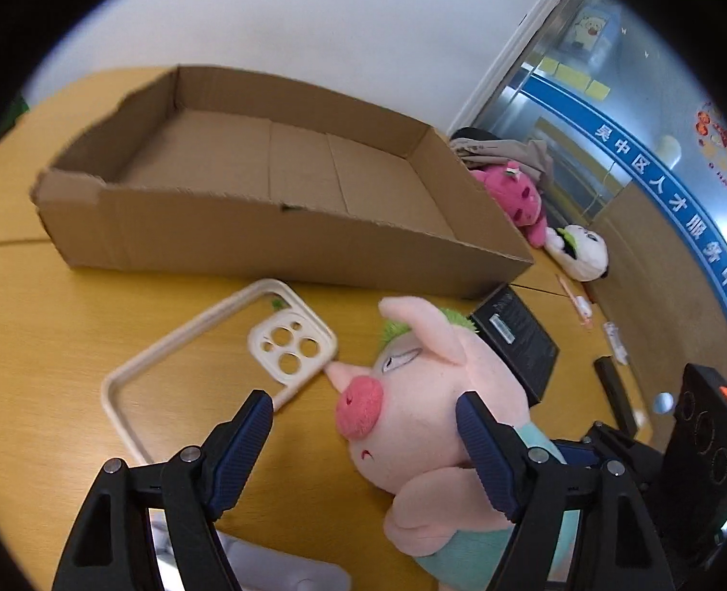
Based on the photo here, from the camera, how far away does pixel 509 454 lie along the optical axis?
0.070 metres

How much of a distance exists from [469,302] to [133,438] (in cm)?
32.8

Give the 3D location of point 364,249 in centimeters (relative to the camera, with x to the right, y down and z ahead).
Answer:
(0.1, -3.1, 19.9)

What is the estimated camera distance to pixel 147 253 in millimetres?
150

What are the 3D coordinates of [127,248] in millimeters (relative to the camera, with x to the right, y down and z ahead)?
(-149, -32, 141)

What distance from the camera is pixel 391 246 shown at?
201 mm

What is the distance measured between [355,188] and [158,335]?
284mm

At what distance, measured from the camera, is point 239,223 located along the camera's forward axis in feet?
0.497

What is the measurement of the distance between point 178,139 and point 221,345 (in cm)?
28.4

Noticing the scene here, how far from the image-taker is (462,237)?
1.270 ft

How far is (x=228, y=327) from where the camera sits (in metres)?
0.182

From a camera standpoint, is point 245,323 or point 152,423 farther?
point 245,323

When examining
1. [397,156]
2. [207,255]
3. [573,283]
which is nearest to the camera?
[207,255]

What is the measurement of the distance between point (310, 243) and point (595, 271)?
67.0cm

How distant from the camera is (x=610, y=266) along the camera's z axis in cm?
58.8

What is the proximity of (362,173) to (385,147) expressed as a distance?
0.142m

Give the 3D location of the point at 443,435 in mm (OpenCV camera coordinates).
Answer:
(35, 61, 115)

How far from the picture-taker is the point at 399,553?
0.427 feet

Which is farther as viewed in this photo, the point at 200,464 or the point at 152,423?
the point at 152,423

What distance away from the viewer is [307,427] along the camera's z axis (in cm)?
16.5

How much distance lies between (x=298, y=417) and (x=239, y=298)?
89 millimetres

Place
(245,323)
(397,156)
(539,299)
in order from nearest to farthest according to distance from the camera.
1. (245,323)
2. (539,299)
3. (397,156)

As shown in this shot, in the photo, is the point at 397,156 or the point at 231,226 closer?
the point at 231,226
